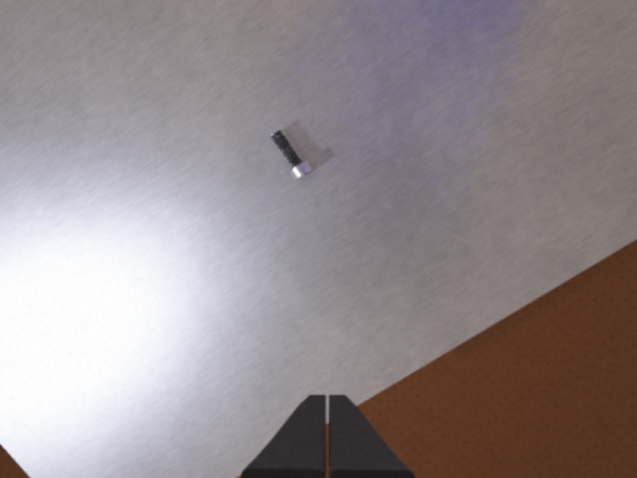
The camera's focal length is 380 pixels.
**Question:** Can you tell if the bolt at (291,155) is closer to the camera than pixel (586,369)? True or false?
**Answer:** true

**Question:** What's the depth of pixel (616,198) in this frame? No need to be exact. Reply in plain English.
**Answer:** That's 30 cm.

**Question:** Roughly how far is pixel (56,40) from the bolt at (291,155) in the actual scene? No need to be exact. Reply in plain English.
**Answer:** About 20 cm, straight-line.

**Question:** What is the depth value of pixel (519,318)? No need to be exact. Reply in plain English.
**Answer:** That's 115 cm.

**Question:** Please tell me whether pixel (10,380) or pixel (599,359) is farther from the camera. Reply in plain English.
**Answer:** I'd go with pixel (599,359).

